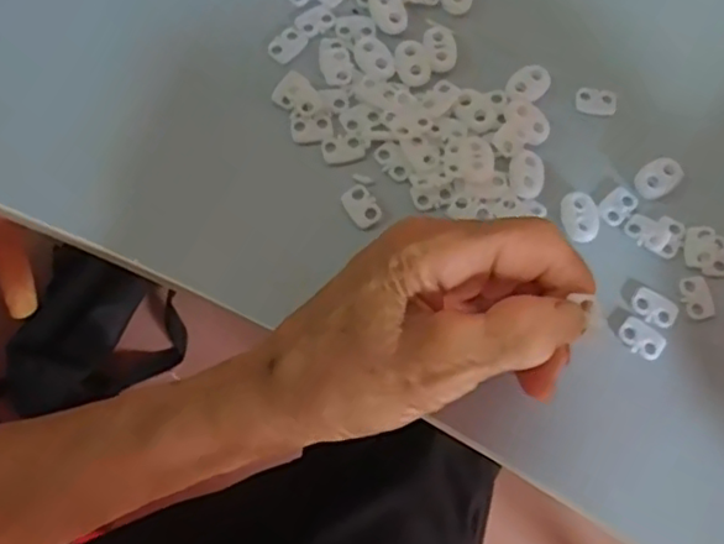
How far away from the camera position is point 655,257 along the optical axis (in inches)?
12.38

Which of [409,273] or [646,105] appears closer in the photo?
[409,273]

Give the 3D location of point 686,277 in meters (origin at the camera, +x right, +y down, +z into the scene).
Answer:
(0.135, 0.002, 0.313)

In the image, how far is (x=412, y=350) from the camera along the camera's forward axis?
0.762ft

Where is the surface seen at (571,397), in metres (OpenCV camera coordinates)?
(0.084, 0.050, 0.300)

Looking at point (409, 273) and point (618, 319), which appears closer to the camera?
point (409, 273)

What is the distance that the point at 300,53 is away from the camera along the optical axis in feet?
1.10

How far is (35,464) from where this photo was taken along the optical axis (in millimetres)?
260

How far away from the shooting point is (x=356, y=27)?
34.0 cm

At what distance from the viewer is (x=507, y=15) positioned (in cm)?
34.7

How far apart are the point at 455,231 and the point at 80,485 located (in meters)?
0.16

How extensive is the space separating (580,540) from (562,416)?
0.71m

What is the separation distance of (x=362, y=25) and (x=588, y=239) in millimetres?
139

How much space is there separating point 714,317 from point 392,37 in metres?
0.18

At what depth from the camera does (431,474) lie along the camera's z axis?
42.1 centimetres

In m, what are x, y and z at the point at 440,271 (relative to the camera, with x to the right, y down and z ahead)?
(0.025, 0.000, 0.243)

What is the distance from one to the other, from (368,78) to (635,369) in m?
0.17

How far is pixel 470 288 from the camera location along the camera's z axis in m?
0.25

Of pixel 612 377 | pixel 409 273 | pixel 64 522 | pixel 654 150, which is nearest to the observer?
pixel 409 273

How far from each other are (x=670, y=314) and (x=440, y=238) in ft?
0.40

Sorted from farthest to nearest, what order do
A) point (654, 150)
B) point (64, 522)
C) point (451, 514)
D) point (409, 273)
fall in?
point (451, 514)
point (654, 150)
point (64, 522)
point (409, 273)

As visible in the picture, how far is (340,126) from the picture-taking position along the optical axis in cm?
32.5

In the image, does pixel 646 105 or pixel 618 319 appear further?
pixel 646 105
